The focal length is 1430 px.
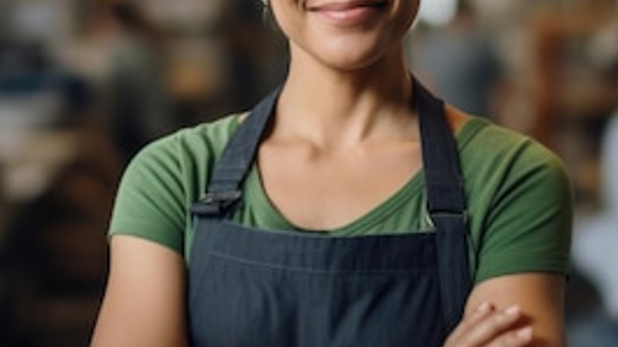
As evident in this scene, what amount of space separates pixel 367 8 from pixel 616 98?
739 cm

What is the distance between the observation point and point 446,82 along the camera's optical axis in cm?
750

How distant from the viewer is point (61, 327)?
610 cm

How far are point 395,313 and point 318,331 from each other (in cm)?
8

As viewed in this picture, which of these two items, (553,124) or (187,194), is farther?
(553,124)

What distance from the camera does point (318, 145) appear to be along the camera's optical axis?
1.48 m

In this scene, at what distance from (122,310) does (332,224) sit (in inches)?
9.1

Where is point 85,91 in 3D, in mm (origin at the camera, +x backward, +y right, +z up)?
(-7716, -1211, 442)

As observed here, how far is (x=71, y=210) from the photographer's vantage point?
6.57m

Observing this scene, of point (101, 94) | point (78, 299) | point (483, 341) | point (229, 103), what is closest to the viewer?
point (483, 341)

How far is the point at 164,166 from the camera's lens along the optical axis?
1.51 meters

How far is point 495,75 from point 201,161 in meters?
6.44

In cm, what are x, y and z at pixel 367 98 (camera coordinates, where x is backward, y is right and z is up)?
(-147, 6, 8)

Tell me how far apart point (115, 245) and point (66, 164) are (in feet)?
16.6

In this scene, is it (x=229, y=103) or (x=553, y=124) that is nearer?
(x=553, y=124)

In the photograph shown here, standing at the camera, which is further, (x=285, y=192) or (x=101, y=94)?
(x=101, y=94)

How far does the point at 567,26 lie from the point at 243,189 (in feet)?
21.7

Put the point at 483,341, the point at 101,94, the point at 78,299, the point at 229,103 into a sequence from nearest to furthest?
the point at 483,341 → the point at 78,299 → the point at 101,94 → the point at 229,103

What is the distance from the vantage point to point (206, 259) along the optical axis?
146 cm

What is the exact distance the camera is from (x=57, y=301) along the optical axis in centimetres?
622

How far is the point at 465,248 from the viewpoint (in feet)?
4.69

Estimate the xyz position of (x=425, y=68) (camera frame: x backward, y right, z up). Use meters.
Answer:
(-8.03, 0.65, 0.59)

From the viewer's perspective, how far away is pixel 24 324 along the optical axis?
6.12 metres
